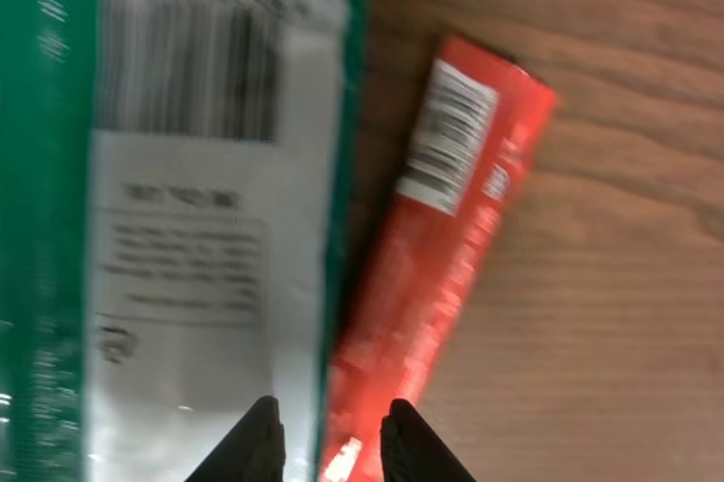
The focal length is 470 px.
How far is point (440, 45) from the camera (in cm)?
11.8
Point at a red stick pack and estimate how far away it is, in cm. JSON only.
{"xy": [488, 106], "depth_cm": 11.4}
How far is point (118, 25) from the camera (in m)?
0.09
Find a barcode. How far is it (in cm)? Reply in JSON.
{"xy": [459, 107], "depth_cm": 11.1}
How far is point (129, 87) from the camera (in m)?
0.09
